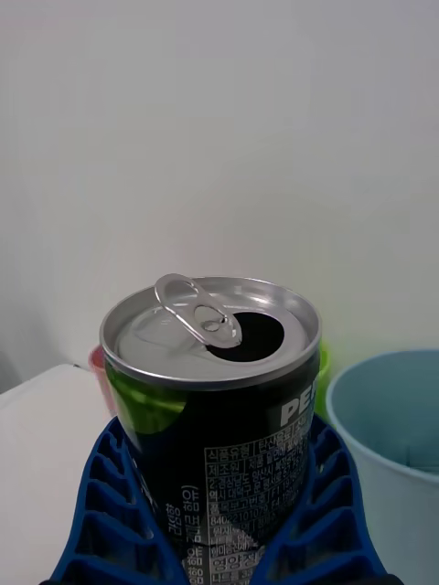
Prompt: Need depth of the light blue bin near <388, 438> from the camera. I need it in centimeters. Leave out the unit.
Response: 34.5

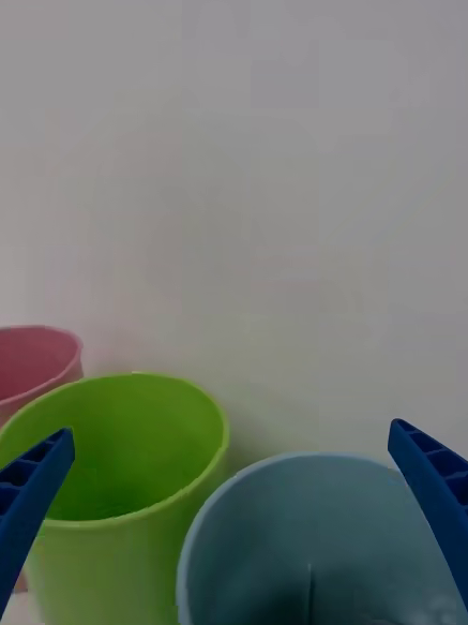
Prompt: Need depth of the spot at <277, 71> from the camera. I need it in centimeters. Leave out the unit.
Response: 31.3

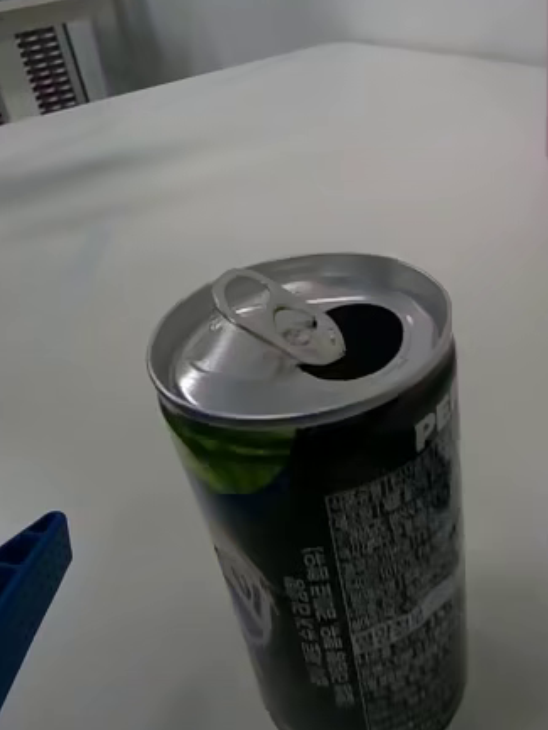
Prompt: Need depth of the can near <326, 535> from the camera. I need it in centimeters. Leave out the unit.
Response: 10.4

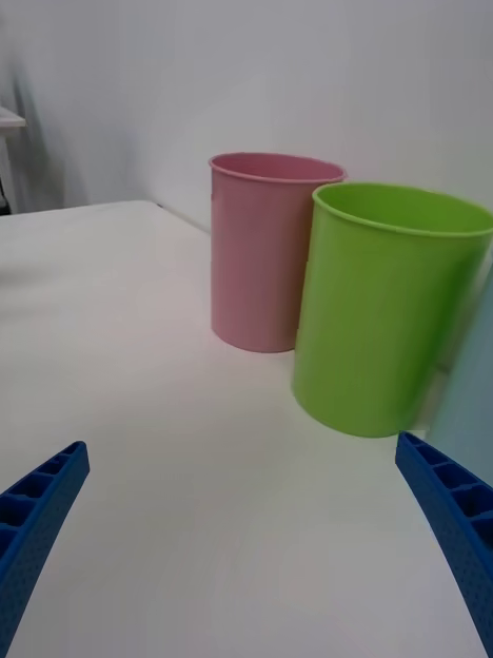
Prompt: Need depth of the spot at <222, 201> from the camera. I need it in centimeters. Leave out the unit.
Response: 48.0

